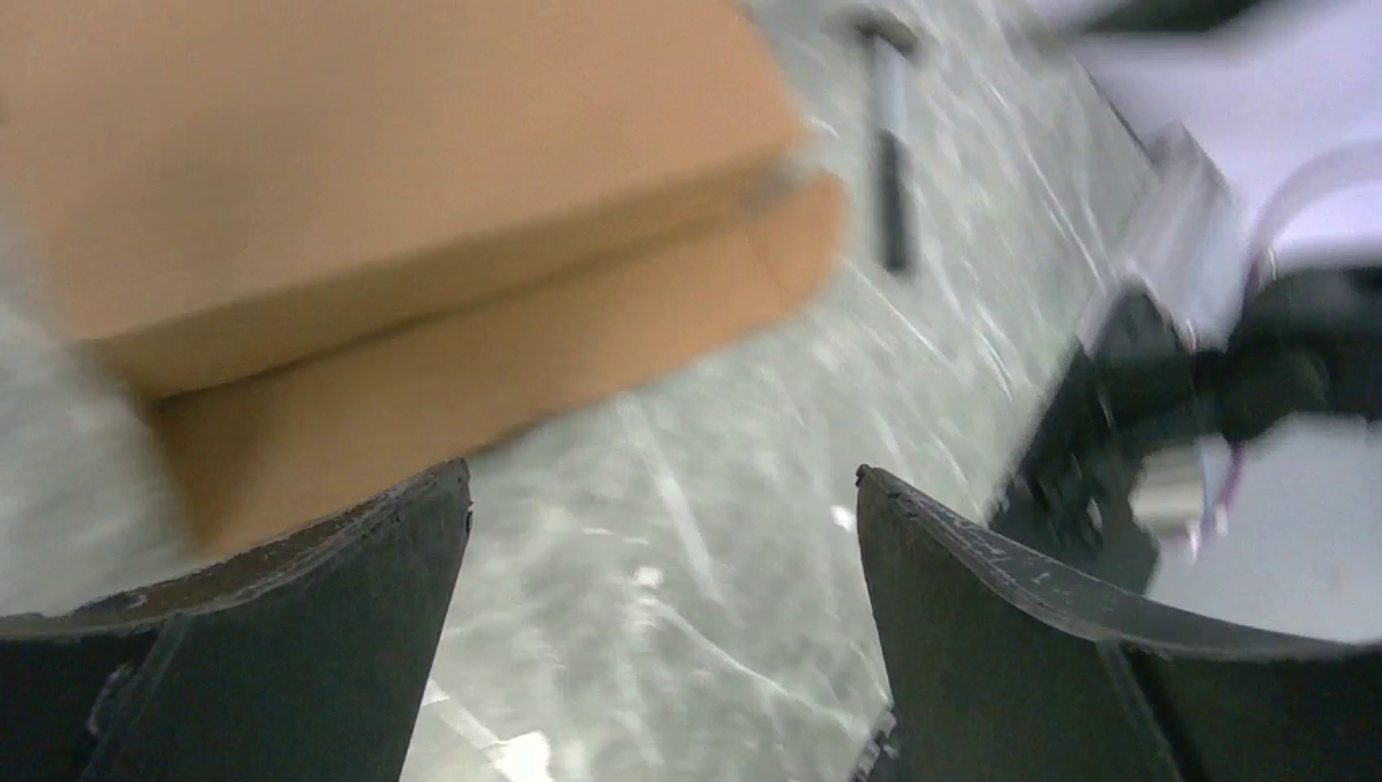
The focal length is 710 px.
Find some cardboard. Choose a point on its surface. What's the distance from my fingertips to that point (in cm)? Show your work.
Where the fingertips would meet: pixel (660, 478), depth ~ 14.9 cm
Cardboard: pixel (300, 439), depth ~ 24.4 cm
Ahead = object depth - fingertip depth = 24.4 - 14.9 = 9.5 cm
Right of the fingertips ~ -12.9 cm
Down from the fingertips ~ -0.2 cm
Straight-line distance = sqrt(ahead**2 + right**2 + down**2) = sqrt(9.5**2 + (-12.9)**2 + (-0.2)**2) = 16.0 cm
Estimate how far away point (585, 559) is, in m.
0.285
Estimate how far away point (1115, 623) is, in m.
0.069
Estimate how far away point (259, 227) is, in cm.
19.9
